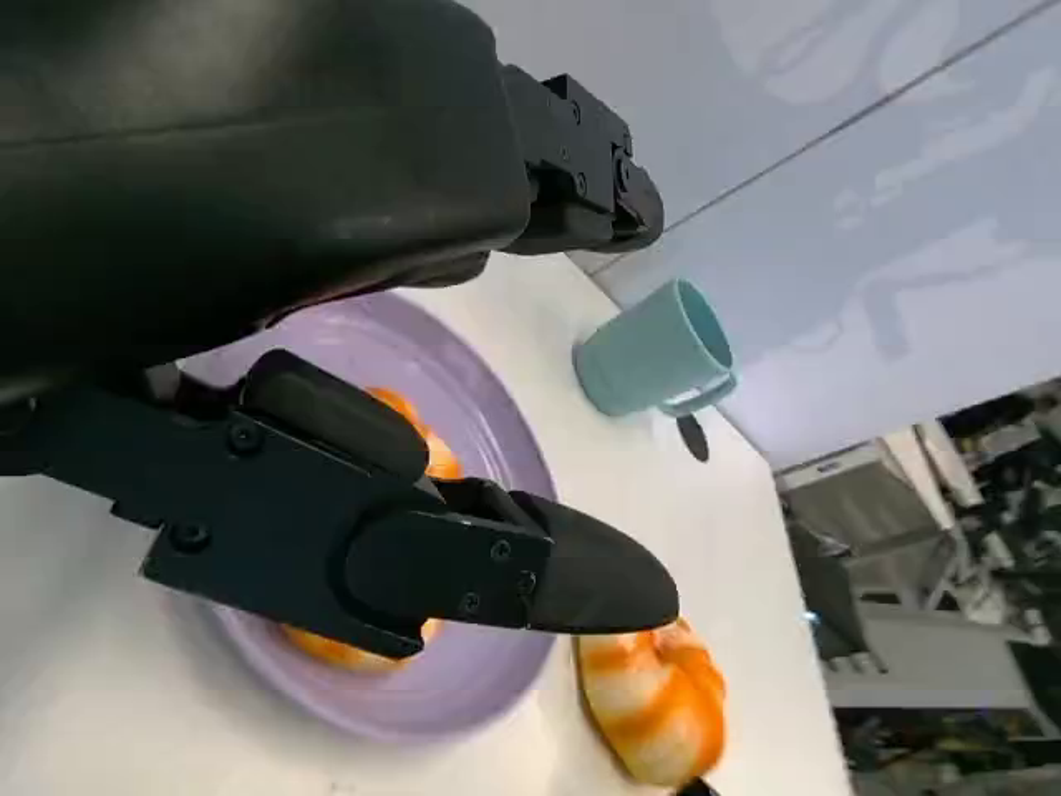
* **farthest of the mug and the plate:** The mug
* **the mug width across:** 114mm
